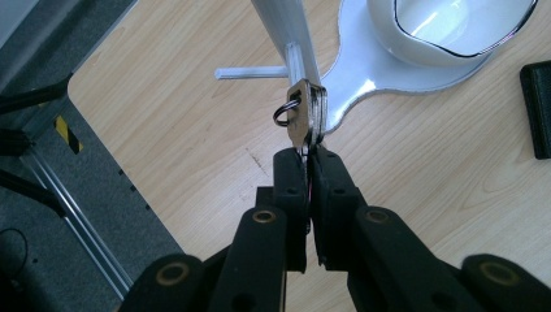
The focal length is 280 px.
I'm trying to figure out if the surface at <460, 252> or the surface at <42, 151> is closer to the camera. Which?
The surface at <460, 252>, by the look of it.
Out of the surface at <487, 267> and the surface at <341, 126>, which one is the farther away?
I think the surface at <341, 126>.
Distance between the surface at <341, 126> and the surface at <315, 287> please
Estimated: 7.4 in.
Depth order question: does the surface at <51, 199> come after the surface at <315, 287> going away from the camera?
yes
Length of the straight line joining the surface at <42, 151> and the surface at <51, 199>?
Roughly 8.8 in in a straight line.
Say the depth of the surface at <76, 154>.
Approximately 46.5 in.
Report the point-to-point distance between the surface at <487, 267> and the surface at <460, 252>.
The distance is about 11.4 in.
